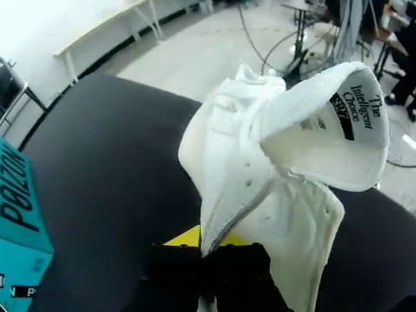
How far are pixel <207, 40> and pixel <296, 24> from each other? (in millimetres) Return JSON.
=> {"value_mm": 1508}
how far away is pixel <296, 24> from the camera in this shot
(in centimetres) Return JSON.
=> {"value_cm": 215.1}
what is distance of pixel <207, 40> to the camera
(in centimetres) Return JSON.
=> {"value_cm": 212.9}
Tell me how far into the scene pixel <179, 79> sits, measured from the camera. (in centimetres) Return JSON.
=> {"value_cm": 171.8}
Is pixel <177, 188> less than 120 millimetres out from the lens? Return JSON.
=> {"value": false}
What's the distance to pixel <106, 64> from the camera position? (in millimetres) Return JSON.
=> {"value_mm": 2393}
